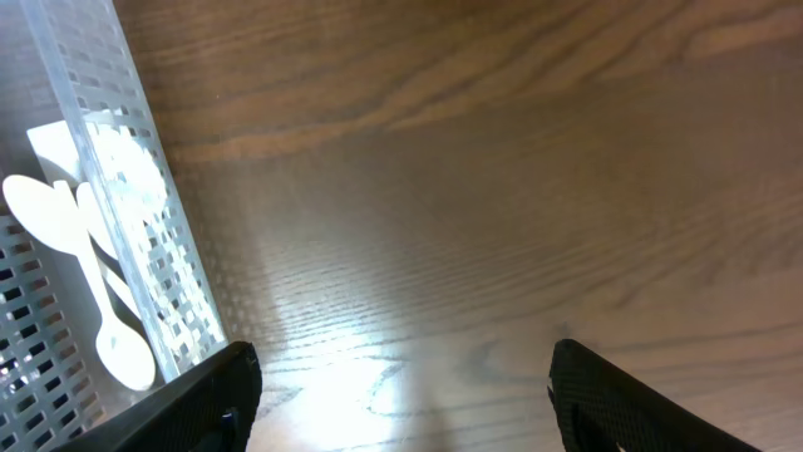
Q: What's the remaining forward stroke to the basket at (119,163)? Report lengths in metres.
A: 0.150 metres
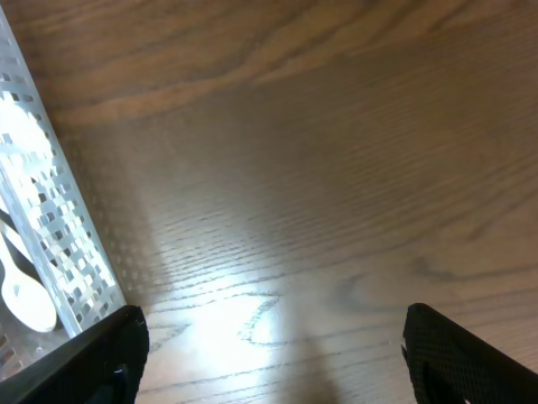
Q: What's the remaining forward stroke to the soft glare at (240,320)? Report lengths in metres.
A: 0.184 metres
